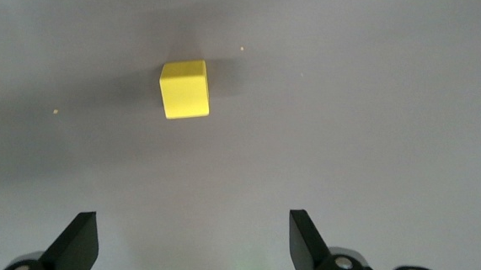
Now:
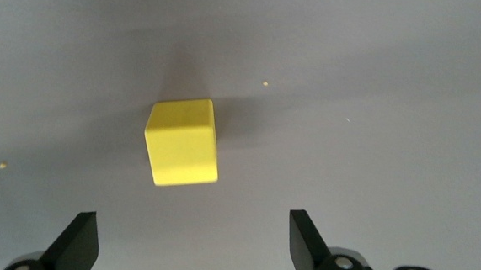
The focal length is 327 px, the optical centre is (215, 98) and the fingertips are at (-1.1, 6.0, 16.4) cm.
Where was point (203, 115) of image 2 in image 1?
[199, 69]
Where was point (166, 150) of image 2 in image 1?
[174, 93]
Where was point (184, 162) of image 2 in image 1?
[186, 102]
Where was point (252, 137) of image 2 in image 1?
[234, 88]
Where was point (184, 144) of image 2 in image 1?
[186, 88]
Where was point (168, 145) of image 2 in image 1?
[175, 90]
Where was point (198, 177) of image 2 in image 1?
[196, 113]
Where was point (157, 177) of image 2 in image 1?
[168, 113]
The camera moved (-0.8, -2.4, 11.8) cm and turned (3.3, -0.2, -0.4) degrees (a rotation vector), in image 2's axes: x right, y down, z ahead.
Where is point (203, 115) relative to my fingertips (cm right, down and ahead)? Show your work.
In image 1: (199, 69)
Lens distortion: small
Corrected for the turn = (199, 69) rotated by (-3.3, 0.2, 0.4) degrees = (200, 88)
Shift in y = 88 - 115 = -27 px
Pixels from centre = 88 - 98 = -10 px
Depth = (focal length * move down - pixels from centre * move ahead) / shift = (327 * (-2.4) - (-10) * 11.8) / (-27) = (-784.8 - (-118)) / (-27) = -666.8 / (-27) = 24.7 cm
Right of the camera = (x - centre x) * depth / focal length = (203 - 215) * 24.7 / 327 = -0.9 cm
Down from the camera = (y - centre y) * depth / focal length = (115 - 98) * 24.7 / 327 = 1.3 cm
From the fingertips = (right, down, depth) - fingertips = (-0.9, 1.3, 24.7) - (-1.1, 6.0, 16.4) = (0.2, -4.7, 8.3) cm
Would closing now pinch that exact spot? no
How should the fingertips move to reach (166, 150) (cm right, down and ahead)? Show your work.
In image 1: (174, 93)
Lens distortion: small
Corrected for the turn = (174, 93) rotated by (-3.3, 0.2, 0.4) degrees = (175, 112)
Shift in y = 112 - 150 = -38 px
Pixels from centre = 112 - 98 = 14 px
Depth = (focal length * move down - pixels from centre * move ahead) / shift = (327 * (-2.4) - 14 * 11.8) / (-38) = (-784.8 - 165.2) / (-38) = -950 / (-38) = 25.0 cm
Right of the camera = (x - centre x) * depth / focal length = (166 - 215) * 25.0 / 327 = -3.7 cm
Down from the camera = (y - centre y) * depth / focal length = (150 - 98) * 25.0 / 327 = 4.0 cm
From the fingertips = (right, down, depth) - fingertips = (-3.7, 4.0, 25.0) - (-1.1, 6.0, 16.4) = (-2.6, -2.0, 8.6) cm
Would closing now pinch that exact spot? no
